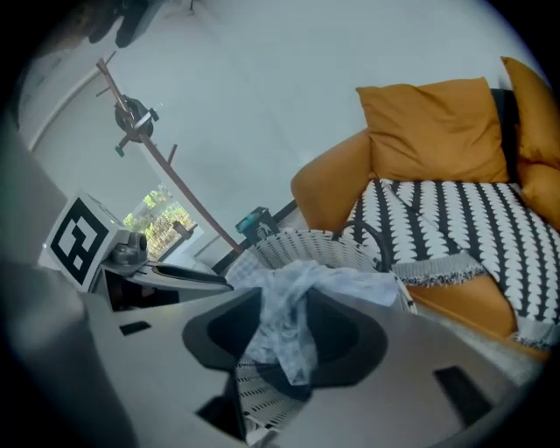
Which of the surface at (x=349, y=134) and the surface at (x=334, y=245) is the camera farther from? surface at (x=349, y=134)
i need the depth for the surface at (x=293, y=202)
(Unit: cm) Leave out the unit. 130.6
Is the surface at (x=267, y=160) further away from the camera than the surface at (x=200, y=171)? Yes
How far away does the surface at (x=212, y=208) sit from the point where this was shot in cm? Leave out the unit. 95.6
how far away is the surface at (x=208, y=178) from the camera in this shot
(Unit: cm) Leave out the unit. 88.9
